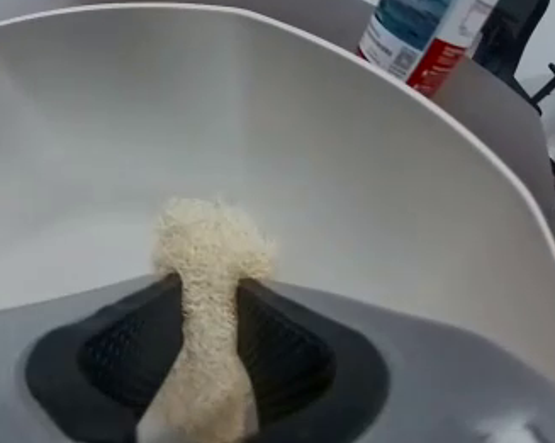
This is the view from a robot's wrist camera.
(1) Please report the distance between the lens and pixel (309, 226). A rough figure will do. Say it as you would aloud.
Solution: One hundred eighteen millimetres.
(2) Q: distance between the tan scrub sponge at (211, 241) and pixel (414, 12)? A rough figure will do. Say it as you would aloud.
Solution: One hundred fifty-nine millimetres.
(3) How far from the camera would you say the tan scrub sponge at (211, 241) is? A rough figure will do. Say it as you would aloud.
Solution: One hundred sixteen millimetres.
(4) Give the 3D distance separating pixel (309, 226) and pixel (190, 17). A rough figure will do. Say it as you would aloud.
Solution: One hundred millimetres.
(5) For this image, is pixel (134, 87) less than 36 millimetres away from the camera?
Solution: No.
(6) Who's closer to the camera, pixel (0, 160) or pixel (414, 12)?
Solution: Pixel (0, 160).
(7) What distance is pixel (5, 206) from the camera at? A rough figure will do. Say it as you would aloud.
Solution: Ninety-one millimetres.
